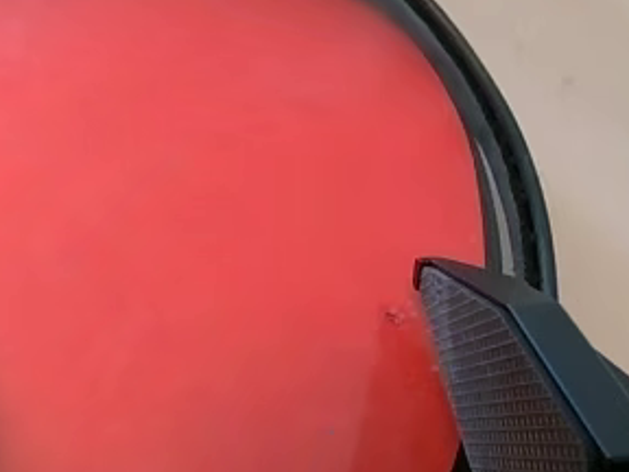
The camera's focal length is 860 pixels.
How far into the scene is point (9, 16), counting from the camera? around 14.1 cm
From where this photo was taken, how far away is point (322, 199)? around 14.2 cm
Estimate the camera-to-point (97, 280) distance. around 12.6 cm
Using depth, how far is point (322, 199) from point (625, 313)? around 5.9 cm
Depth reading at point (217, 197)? around 13.7 cm
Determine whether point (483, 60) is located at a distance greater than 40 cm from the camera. no
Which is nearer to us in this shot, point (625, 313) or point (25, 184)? point (25, 184)
